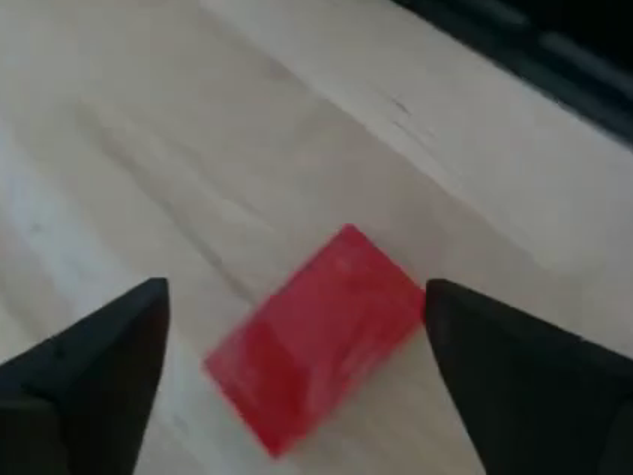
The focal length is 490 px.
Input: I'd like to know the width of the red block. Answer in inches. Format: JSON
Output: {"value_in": 1.3}
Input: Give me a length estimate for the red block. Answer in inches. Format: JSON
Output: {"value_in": 2.4}
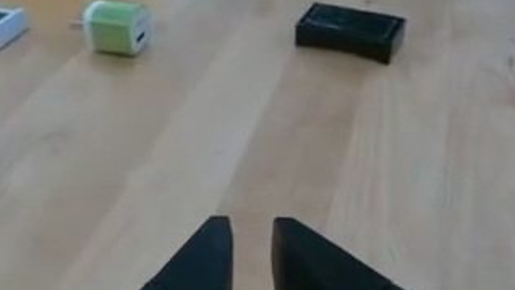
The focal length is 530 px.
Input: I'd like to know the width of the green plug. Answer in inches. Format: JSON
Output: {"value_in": 1.8}
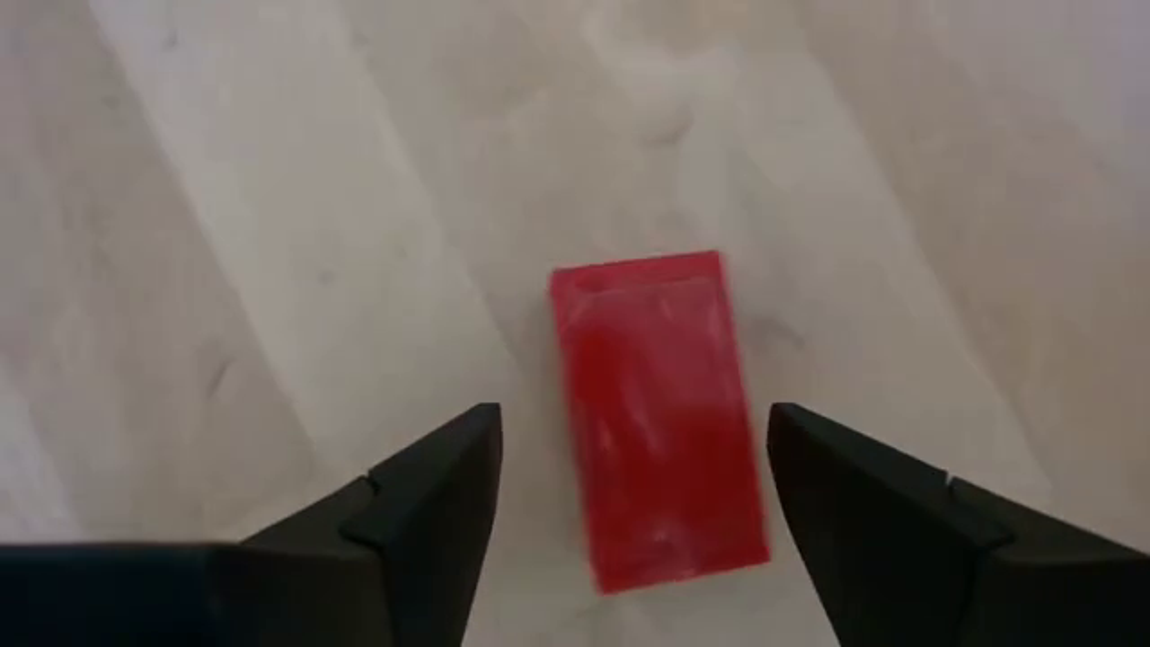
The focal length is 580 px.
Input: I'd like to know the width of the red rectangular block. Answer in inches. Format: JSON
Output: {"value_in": 1.3}
